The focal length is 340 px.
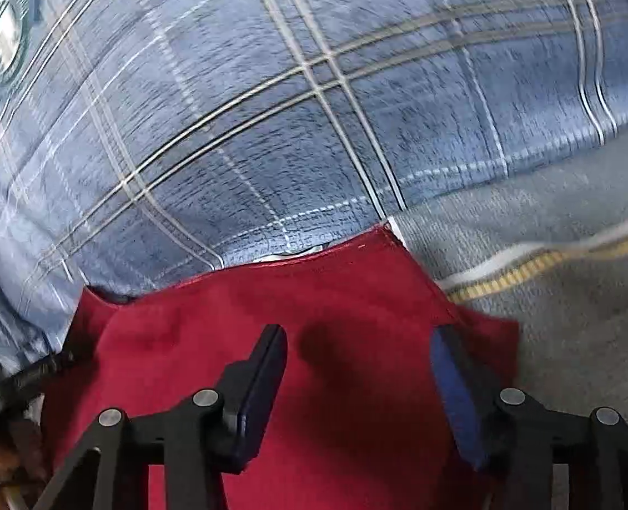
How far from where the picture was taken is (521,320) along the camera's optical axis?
106 mm

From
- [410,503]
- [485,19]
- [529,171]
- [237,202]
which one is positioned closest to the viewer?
[410,503]

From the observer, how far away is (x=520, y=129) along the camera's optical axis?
5.65 inches

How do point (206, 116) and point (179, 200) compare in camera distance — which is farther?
point (179, 200)

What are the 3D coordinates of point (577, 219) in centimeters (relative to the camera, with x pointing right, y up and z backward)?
(11.4, 1.5, -11.6)

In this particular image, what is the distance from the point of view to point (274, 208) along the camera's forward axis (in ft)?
0.686

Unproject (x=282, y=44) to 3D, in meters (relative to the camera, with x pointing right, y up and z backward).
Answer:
(-0.019, 0.104, -0.146)

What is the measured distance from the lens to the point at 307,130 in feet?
0.562

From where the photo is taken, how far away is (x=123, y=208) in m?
0.221

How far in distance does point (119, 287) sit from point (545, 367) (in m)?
0.321

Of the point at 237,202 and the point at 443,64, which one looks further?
the point at 237,202

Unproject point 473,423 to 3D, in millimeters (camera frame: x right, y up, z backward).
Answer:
(37, -42, -69)

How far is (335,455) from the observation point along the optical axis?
11.0cm

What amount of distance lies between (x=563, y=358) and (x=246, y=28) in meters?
0.202

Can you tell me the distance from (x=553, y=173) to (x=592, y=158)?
27 mm

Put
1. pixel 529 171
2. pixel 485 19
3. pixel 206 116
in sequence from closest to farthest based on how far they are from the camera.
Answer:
pixel 485 19
pixel 529 171
pixel 206 116

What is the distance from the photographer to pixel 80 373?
220mm

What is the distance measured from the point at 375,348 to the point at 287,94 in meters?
0.129

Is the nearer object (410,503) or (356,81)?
(410,503)

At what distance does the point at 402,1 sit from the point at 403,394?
170 millimetres

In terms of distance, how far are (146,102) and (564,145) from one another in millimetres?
243

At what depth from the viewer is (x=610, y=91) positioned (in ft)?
0.390

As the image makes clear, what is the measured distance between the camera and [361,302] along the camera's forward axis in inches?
6.05
